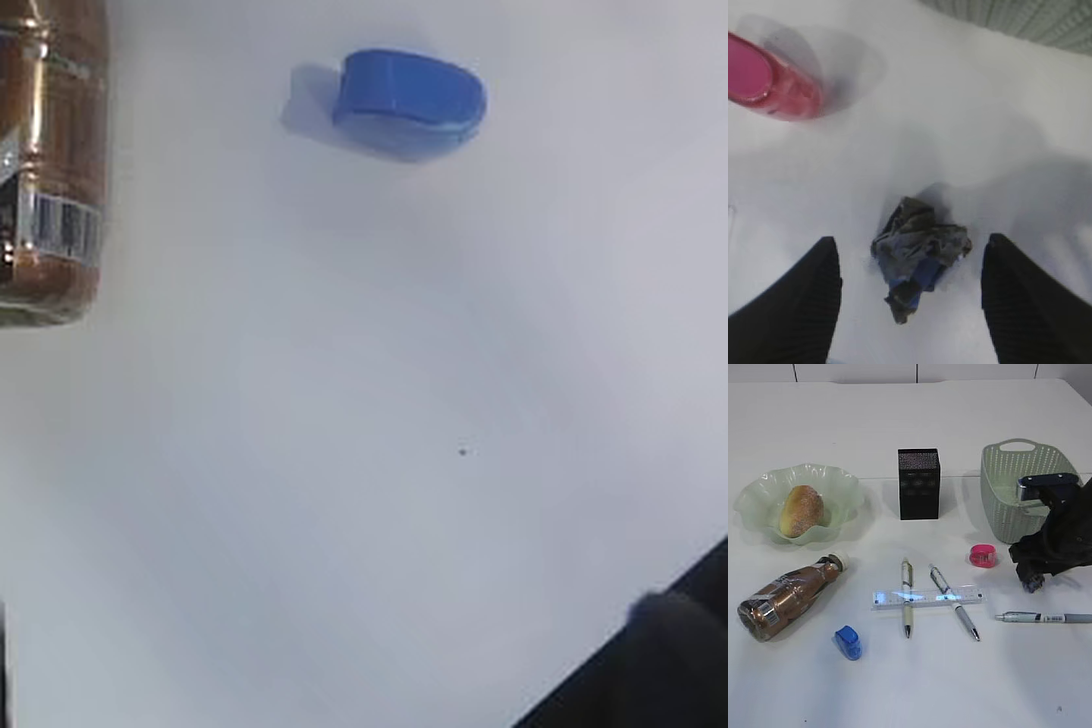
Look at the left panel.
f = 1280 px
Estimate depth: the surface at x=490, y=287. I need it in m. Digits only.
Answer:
0.376
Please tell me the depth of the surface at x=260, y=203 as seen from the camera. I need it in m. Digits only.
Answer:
0.360
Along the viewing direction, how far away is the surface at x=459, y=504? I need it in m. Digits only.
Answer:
0.371
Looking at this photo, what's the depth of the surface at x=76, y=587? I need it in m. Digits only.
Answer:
0.342
